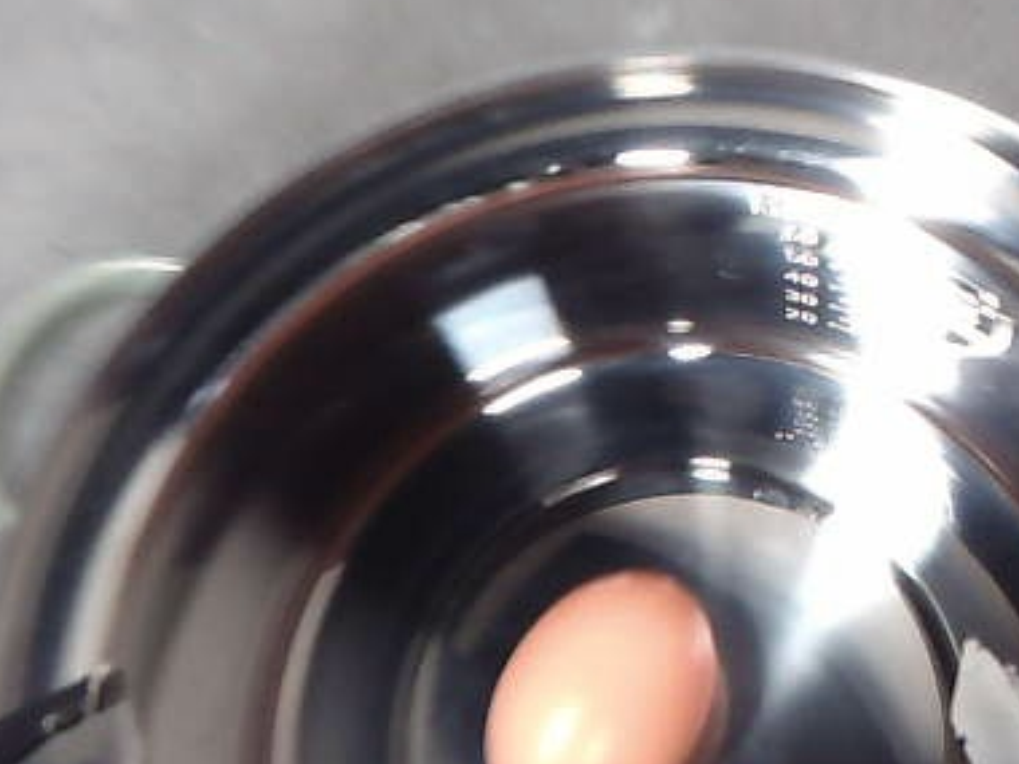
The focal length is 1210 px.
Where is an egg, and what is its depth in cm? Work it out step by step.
Position in the image: (607, 698)
Opposite edges: (492, 699), (725, 699)
Span in pixels = 725 − 492 = 233 px
Real span ≈ 5.0 cm
Depth = focal length × real span ÷ span in pixels = 1210 × 5.0 ÷ 233 = 26.0 cm
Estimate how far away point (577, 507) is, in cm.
31.2
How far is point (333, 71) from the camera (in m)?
0.432
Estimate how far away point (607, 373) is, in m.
0.292
